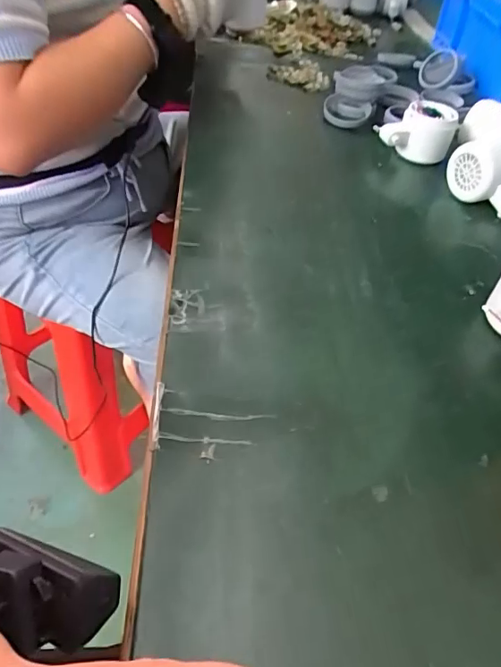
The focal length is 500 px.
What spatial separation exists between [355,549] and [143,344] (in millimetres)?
425

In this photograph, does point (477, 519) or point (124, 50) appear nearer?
point (477, 519)

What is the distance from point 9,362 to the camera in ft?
3.413

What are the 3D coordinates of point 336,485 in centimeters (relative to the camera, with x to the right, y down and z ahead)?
(4.9, 8.6, 28.3)

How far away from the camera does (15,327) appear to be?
42.49 inches

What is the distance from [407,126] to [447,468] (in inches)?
16.19

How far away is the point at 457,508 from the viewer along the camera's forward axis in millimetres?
286

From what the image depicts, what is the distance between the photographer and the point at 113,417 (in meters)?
0.999

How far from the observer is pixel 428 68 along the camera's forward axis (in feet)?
2.504

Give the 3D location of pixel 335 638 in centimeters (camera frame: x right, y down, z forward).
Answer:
(3.9, 14.0, 22.9)

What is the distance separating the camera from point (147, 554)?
0.245 meters

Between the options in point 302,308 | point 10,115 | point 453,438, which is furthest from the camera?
point 10,115

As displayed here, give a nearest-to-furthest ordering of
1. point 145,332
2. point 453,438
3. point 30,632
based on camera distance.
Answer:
1. point 30,632
2. point 453,438
3. point 145,332

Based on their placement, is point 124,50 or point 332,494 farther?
point 124,50

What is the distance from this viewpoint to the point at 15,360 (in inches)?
40.66

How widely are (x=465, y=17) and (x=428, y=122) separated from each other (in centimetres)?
38.7

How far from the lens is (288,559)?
251 millimetres

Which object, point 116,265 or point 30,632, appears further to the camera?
point 116,265

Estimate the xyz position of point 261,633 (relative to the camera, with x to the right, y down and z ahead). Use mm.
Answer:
(5, 136, 227)

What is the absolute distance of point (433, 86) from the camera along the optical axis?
742 mm

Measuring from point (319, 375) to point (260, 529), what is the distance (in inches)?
4.61

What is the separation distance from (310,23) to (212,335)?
0.780 m

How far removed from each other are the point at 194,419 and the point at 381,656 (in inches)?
5.99
